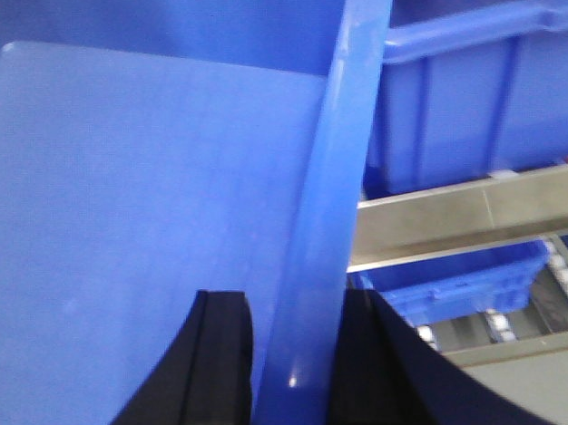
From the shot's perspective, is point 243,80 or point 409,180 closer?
point 243,80

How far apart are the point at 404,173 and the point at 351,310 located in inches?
12.64

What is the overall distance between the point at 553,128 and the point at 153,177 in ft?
1.088

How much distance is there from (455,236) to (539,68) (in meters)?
0.172

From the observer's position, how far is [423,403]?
68 millimetres

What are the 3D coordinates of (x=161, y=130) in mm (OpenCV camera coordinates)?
(-86, -58, 315)

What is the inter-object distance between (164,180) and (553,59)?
0.949 ft

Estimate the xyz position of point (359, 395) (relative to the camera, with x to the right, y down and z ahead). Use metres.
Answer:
(0.013, 0.031, 0.077)

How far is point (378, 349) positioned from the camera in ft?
0.293

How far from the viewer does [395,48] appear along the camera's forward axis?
297 mm

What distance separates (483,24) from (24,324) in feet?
1.098

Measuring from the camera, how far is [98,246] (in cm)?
27.9

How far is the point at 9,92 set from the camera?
34.3cm

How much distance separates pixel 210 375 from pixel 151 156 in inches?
9.88

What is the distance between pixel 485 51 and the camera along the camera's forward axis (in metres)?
0.311

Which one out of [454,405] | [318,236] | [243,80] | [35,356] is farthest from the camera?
[243,80]

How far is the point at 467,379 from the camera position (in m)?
0.075

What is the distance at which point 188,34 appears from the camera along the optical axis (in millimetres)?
344

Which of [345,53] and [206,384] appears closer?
[206,384]

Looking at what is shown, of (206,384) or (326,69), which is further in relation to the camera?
(326,69)

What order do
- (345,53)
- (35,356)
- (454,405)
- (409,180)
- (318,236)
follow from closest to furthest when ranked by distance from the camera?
(454,405), (318,236), (345,53), (35,356), (409,180)

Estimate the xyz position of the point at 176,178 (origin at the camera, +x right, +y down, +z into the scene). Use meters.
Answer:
(-0.072, -0.023, 0.300)

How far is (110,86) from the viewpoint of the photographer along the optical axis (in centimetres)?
33.5
